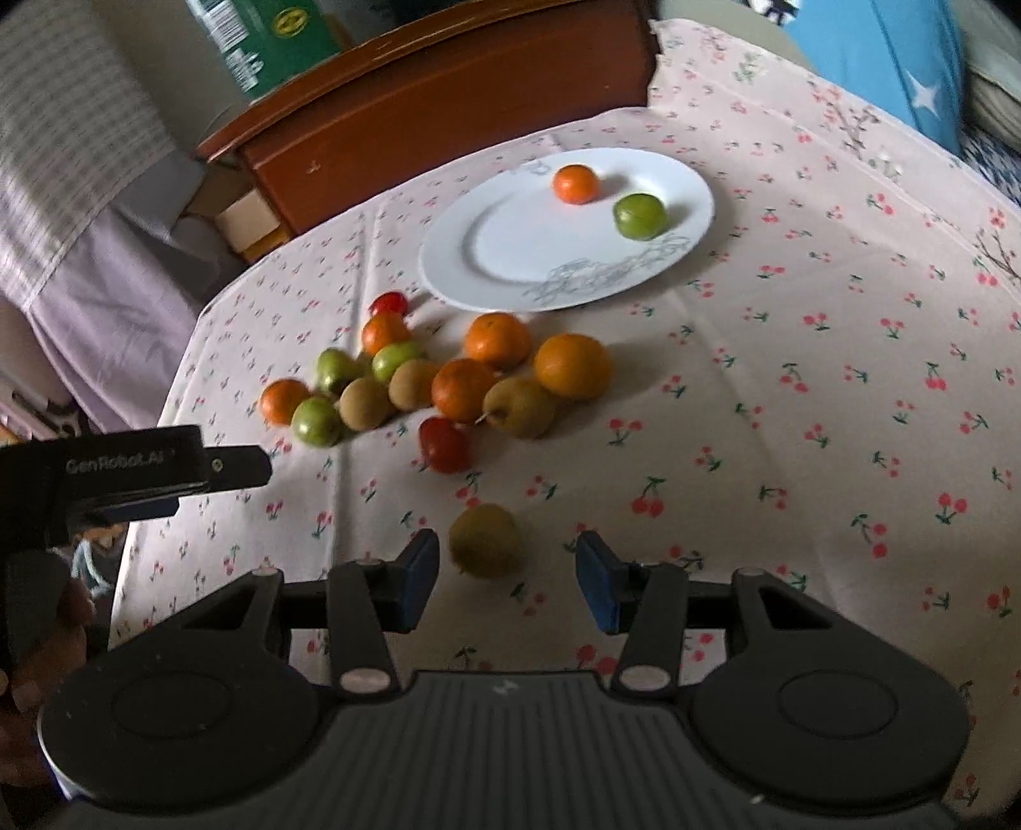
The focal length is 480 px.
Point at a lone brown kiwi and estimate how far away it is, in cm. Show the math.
Position in the image: (485, 539)
Edge pixels: (486, 504), (486, 579)
Apparent size = 579 − 504 = 75 px
True size ≈ 2.8 cm
Distance from the camera = focal length × true size / apparent size = 480 × 2.8 / 75 = 17.9 cm
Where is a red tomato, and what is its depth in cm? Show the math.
Position in the image: (443, 445)
Edge pixels: (443, 418), (446, 474)
Apparent size = √((446 − 443)² + (474 − 418)²) = 56 px
True size ≈ 2.5 cm
Distance from the camera = focal length × true size / apparent size = 480 × 2.5 / 56 = 21.4 cm
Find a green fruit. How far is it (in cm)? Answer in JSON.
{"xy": [640, 216], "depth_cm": 25.0}
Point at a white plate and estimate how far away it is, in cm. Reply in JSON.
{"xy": [504, 255], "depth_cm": 30.4}
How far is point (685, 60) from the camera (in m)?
0.31
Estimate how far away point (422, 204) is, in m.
0.41
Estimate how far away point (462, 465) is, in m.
0.21
